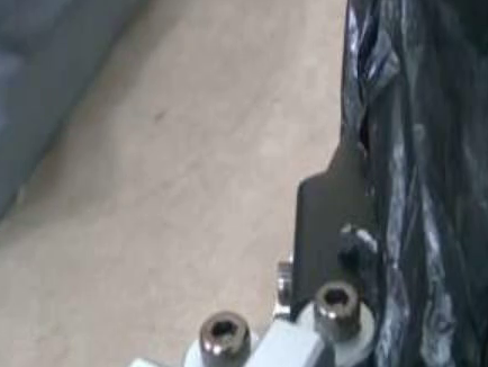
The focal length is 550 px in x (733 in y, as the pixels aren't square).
<question>How much farther off is the spot at <263, 73> than the spot at <17, 337>?</question>
<answer>The spot at <263, 73> is 118 mm farther back.</answer>
<question>Along the viewing direction, how far away is the spot at <188, 127>?</question>
<answer>Approximately 681 mm.</answer>
<question>What's the z-distance of the spot at <109, 157> from the camera?</question>
<answer>Depth: 687 mm.</answer>
<question>How far are the spot at <17, 337> and the spot at <284, 2> from each other?</question>
<answer>Roughly 451 mm.</answer>
<question>What's the depth of the spot at <247, 70> in this frame?</question>
<answer>That's 711 mm.</answer>
<question>How far off is the spot at <284, 2> from whoever took this picture?</question>
<answer>Its depth is about 766 mm.</answer>
